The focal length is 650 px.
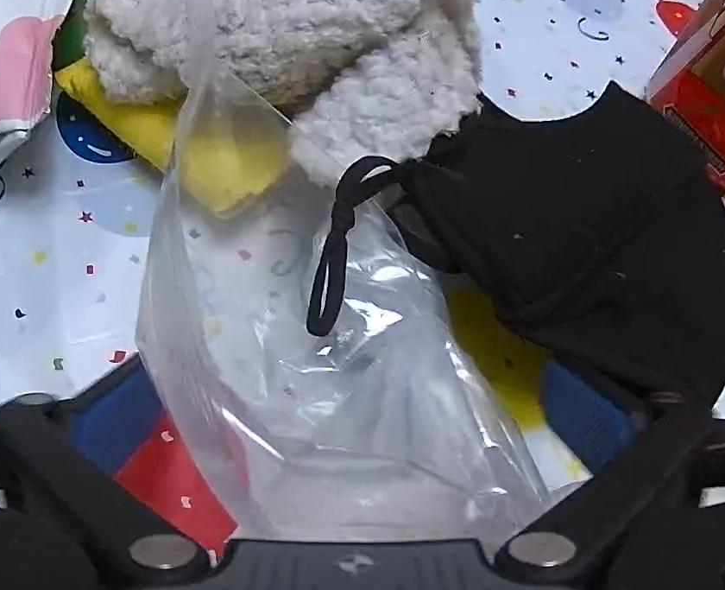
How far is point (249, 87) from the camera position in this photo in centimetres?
17.4

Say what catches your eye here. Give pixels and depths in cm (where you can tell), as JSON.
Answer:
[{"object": "yellow cloth", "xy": [222, 148], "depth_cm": 18.0}, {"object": "grey fluffy cloth", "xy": [292, 35], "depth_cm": 16.7}, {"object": "black face mask", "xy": [583, 225], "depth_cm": 17.2}, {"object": "clear plastic bag", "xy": [324, 347]}]

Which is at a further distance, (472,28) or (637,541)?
(472,28)

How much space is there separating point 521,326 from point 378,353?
0.130 feet

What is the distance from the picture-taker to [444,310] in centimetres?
18.4

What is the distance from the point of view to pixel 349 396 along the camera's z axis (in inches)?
6.85

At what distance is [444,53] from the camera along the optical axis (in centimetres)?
16.8

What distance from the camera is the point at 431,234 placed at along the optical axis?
6.98 inches

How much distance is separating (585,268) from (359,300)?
0.205 feet

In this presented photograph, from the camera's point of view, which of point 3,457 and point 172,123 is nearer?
point 3,457

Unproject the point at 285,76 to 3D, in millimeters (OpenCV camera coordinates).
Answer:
(-22, -60, 172)

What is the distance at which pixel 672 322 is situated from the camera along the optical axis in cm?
18.3

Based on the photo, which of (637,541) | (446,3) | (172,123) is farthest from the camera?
(172,123)

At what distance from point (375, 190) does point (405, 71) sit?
0.111ft

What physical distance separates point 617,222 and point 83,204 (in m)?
0.167

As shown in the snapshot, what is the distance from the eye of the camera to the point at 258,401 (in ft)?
0.547

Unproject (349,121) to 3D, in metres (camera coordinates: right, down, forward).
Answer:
(-0.004, -0.047, 0.172)

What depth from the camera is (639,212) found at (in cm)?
17.7
